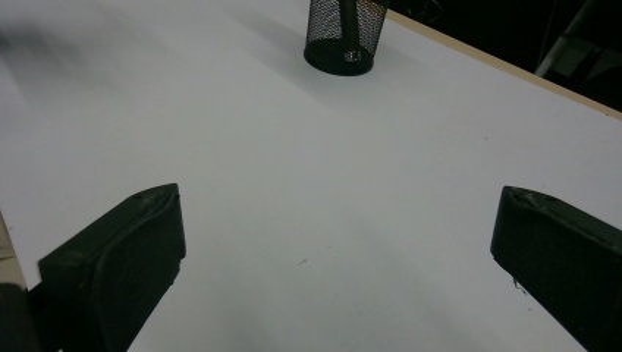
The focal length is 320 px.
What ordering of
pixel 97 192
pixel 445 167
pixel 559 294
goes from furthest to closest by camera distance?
pixel 445 167 → pixel 97 192 → pixel 559 294

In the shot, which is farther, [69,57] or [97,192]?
[69,57]

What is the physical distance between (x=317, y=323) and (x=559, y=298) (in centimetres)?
12.1

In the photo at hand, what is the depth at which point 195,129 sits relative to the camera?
263mm

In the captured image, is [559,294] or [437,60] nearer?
[559,294]

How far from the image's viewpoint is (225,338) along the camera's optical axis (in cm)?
15.8

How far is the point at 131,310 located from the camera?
0.063 metres

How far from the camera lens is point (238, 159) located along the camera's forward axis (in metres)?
0.244

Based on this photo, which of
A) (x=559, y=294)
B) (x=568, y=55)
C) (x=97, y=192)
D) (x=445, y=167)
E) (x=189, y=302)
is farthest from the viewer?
(x=568, y=55)

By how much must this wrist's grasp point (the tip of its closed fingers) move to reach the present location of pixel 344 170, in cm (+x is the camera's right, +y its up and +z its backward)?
(1.7, 1.0, -13.6)

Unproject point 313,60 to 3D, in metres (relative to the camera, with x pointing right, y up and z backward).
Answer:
(0.003, 0.128, -0.355)

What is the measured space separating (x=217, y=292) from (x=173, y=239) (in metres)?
0.106

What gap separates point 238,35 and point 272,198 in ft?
0.859

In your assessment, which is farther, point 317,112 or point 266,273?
point 317,112

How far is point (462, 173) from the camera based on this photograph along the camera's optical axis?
0.261 m

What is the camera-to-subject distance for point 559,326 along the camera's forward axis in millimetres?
181

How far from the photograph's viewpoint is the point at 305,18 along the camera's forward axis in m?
0.457

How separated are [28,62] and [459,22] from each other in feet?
6.500

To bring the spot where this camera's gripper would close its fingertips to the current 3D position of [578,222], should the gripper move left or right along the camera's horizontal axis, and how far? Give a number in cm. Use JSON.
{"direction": "right", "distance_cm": 4.9}

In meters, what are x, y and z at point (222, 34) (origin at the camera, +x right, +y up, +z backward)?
(-0.108, 0.173, -0.389)

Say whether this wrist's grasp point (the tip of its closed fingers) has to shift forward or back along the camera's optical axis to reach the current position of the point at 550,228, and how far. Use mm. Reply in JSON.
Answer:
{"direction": "back", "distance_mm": 41}

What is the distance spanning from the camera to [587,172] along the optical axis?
282 mm

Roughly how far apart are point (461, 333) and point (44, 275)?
18.7 cm

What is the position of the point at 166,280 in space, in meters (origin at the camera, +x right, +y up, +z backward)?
(-0.035, -0.025, -0.077)

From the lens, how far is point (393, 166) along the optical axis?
0.258 meters

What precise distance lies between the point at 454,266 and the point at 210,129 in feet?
0.681

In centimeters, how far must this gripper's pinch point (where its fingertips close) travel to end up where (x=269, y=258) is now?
9.5
